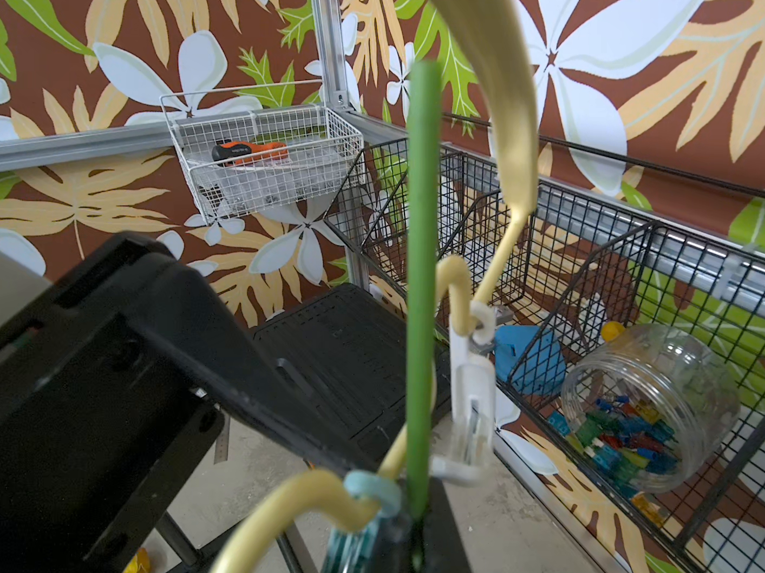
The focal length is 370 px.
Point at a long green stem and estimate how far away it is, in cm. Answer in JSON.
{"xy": [424, 81], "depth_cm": 5.1}
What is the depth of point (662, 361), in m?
0.218
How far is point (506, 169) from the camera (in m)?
0.086
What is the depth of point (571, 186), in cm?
33.3
